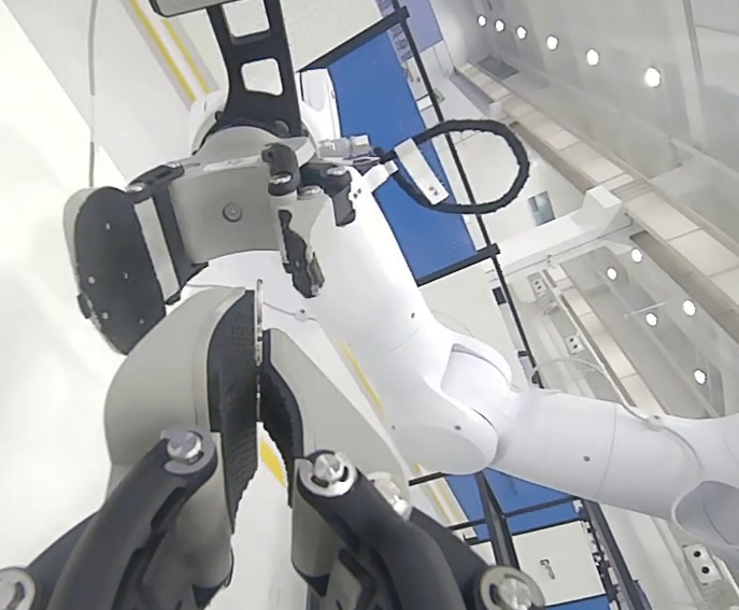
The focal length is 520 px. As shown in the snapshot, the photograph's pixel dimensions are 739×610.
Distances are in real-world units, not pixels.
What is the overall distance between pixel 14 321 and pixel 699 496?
22.39 inches

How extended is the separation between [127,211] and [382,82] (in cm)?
294.3

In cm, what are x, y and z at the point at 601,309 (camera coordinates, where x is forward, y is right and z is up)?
(665.2, 272.6, -6.6)

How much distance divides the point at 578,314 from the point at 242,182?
21.994 ft

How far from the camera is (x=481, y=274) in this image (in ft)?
11.774

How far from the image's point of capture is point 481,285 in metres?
3.631

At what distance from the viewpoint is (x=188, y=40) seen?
272.4 centimetres

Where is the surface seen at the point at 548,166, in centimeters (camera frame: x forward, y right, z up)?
(723.4, 226.5, 177.4)

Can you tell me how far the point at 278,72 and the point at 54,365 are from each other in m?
0.275

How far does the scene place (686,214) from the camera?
5878mm

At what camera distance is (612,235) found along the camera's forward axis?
6.309 meters

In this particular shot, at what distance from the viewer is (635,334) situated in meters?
6.414

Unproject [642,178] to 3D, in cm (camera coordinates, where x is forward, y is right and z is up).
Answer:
(632.7, 299.2, 139.1)

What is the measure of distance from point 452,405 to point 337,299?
0.151 m

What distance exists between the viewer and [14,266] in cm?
36.0

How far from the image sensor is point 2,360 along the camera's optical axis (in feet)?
1.038

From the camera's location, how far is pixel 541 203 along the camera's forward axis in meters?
7.017
